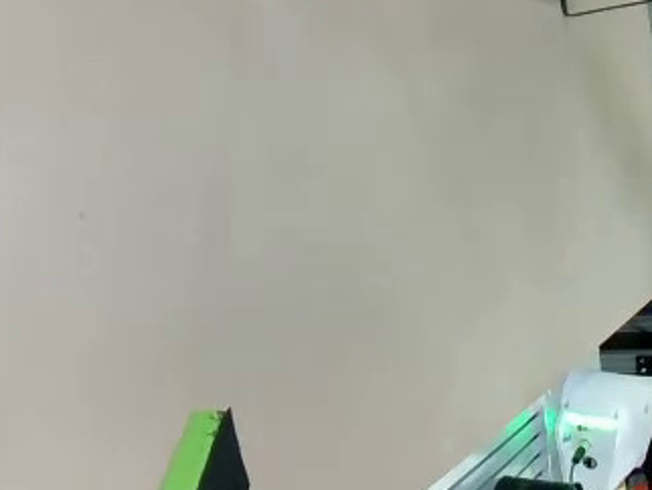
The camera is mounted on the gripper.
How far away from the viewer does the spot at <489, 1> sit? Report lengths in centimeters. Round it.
62
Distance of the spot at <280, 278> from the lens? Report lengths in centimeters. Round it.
40
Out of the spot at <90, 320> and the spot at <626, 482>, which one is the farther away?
spot at <626, 482>
